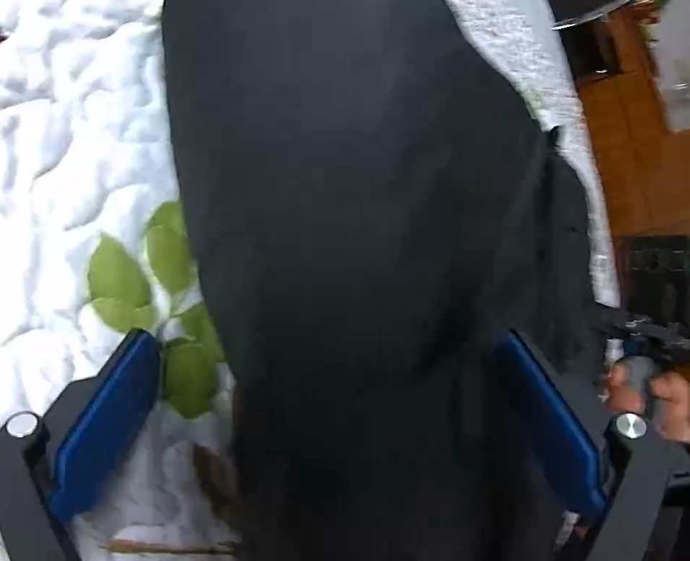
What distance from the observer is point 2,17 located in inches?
2.73

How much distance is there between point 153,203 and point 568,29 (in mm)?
1877

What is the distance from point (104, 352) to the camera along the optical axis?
0.089 m

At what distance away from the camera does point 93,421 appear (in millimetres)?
69

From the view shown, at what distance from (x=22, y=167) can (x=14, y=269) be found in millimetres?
23

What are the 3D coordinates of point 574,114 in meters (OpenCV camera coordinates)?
(0.437, -0.296, 0.714)

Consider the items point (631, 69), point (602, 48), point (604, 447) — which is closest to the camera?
point (604, 447)

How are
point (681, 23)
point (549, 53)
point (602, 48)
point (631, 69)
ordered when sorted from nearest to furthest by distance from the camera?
point (549, 53) → point (602, 48) → point (631, 69) → point (681, 23)

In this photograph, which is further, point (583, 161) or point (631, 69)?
point (631, 69)

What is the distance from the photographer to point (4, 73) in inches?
2.85

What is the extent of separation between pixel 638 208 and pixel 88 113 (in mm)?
2018

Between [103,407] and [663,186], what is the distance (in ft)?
6.702

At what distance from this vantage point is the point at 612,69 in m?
1.350

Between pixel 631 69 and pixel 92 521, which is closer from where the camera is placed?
pixel 92 521

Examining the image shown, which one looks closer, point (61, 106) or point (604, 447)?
point (604, 447)

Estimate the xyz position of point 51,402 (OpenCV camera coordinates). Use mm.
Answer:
(-60, 28, 75)

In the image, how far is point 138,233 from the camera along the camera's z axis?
0.102 meters

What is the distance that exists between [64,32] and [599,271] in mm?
698

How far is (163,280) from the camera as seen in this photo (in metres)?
0.106

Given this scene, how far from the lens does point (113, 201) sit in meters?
0.098

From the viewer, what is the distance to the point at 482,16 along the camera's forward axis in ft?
1.316

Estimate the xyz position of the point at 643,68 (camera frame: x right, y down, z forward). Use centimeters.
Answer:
(137.1, -88.7, 150.5)

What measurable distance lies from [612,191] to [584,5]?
2.811 ft
